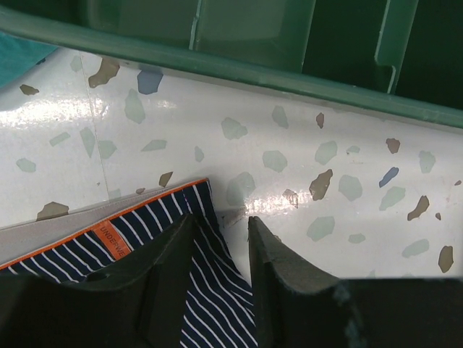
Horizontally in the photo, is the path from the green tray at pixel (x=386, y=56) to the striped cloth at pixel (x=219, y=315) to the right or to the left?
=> Left
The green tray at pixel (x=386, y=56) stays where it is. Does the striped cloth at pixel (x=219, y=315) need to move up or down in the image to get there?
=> Up
